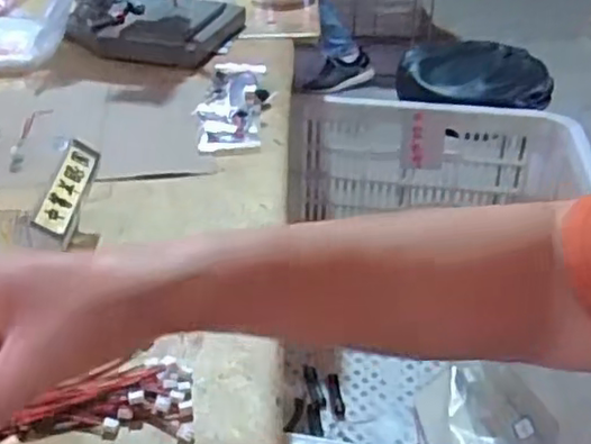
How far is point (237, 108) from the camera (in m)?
0.745
